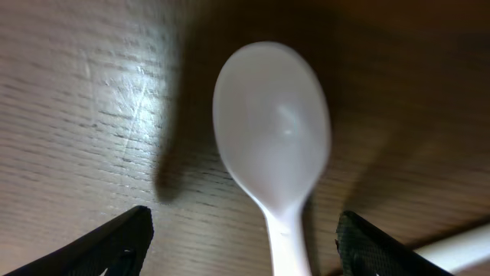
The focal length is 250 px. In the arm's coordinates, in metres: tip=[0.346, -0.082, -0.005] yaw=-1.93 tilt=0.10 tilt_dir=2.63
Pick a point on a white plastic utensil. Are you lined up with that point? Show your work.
White plastic utensil: at (271, 119)
Where the gripper would land: (242, 210)
Offset right in the picture ≈ 0.009 m
Offset up in the picture ≈ 0.045 m
Picture right, in the arm's axes = (cos(yaw), sin(yaw)) = (cos(-1.93), sin(-1.93)) = (-0.352, -0.936)
Picture up, in the arm's axes = (-sin(yaw), cos(yaw)) = (0.936, -0.352)
Move = offset right × picture right + offset up × picture up = 0.009 × (-0.352, -0.936) + 0.045 × (0.936, -0.352) = (0.039, -0.024) m
Goal = tip + move = (0.346, -0.082) + (0.039, -0.024) = (0.385, -0.106) m
Distance to move = √(0.039² + (-0.024)²) = 0.046 m
Lined up (within 0.02 m)? 0.046 ≥ 0.02, so no
